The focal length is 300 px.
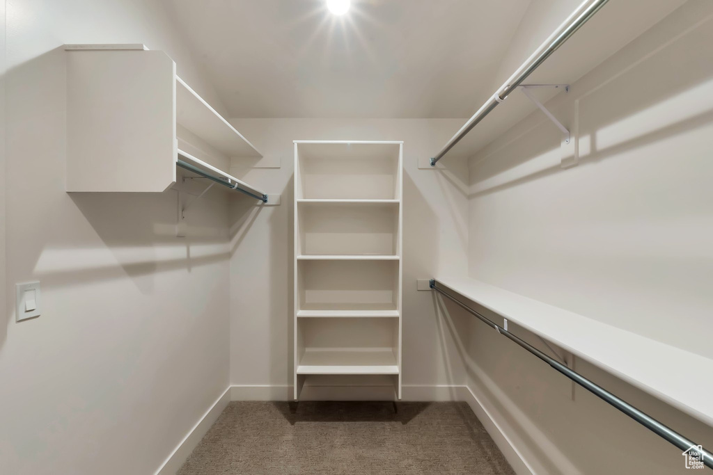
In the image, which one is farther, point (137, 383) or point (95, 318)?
point (137, 383)

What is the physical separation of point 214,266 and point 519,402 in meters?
2.09

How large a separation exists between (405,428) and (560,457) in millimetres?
963

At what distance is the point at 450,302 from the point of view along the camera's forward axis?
2381 millimetres

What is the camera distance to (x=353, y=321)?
7.75 ft

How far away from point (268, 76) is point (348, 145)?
73cm

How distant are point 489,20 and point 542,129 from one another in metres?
0.76

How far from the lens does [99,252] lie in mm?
1170

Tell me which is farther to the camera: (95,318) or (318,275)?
(318,275)

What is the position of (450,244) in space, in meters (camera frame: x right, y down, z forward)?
(0.75, 0.06, 2.41)

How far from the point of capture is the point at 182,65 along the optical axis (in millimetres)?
1734

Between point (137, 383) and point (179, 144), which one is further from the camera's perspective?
point (179, 144)

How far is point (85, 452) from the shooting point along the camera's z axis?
110cm

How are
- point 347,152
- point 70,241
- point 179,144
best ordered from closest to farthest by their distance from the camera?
point 70,241 → point 179,144 → point 347,152

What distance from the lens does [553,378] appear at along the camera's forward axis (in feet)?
4.58

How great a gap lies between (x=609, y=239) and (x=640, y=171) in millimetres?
248

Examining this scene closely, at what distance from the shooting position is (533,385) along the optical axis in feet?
5.07

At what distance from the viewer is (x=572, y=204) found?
127cm

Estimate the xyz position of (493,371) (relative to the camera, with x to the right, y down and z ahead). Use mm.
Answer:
(900, 879, 1988)

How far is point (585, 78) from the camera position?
4.00 ft

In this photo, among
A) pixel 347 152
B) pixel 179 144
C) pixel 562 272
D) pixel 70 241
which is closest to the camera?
pixel 70 241

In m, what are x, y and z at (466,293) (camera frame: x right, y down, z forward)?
(0.60, 0.30, 1.65)

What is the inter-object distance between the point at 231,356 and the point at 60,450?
56.3 inches
